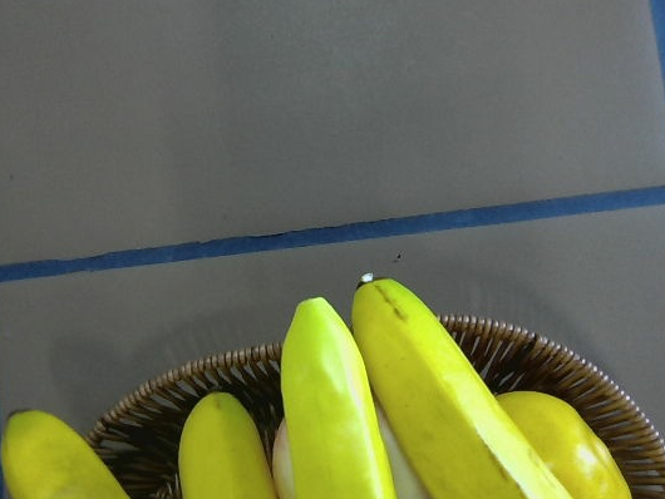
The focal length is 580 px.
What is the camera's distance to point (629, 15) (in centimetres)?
32.3

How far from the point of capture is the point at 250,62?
13.19 inches

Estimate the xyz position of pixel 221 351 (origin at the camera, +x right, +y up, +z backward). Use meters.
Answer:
(-0.063, -0.058, -0.326)

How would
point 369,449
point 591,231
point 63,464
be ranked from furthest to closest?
1. point 591,231
2. point 63,464
3. point 369,449

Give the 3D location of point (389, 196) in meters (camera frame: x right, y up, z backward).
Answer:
(0.032, 0.030, -0.326)

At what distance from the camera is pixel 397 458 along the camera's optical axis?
0.24 m

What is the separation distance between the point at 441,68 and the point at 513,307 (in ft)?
0.46

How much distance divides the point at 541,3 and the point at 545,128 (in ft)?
0.24

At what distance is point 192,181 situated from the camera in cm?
33.3

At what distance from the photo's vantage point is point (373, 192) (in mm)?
327

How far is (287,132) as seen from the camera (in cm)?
33.1

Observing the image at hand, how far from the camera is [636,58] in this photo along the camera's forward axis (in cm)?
32.2

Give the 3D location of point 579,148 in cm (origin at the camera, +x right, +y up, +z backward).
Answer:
(13.5, 5.6, -32.1)

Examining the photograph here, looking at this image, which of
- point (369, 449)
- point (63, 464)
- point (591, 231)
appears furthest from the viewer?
point (591, 231)

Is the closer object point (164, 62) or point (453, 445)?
point (453, 445)

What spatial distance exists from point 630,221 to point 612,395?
0.328ft

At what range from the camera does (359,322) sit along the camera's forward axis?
253mm

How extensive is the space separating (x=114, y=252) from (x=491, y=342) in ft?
0.70

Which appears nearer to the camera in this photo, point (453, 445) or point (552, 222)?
point (453, 445)

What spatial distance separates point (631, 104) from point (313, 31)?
18.2 cm

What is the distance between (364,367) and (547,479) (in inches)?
3.07

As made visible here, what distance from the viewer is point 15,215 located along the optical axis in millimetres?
338
